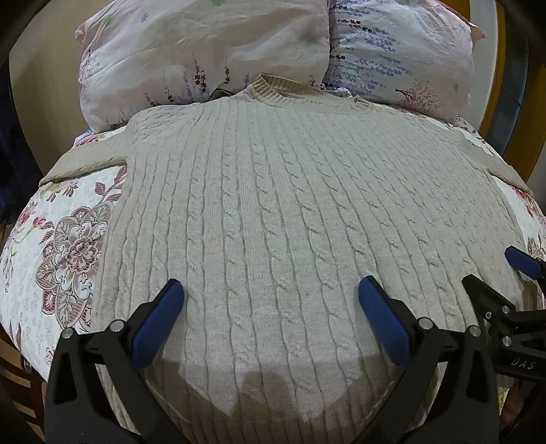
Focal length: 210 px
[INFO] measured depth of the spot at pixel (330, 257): 0.119 m
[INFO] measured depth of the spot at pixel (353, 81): 0.326 m
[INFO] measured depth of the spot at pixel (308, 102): 0.275 m
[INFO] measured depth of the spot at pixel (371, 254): 0.118 m
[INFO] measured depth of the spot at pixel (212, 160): 0.176 m
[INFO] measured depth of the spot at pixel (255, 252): 0.121 m
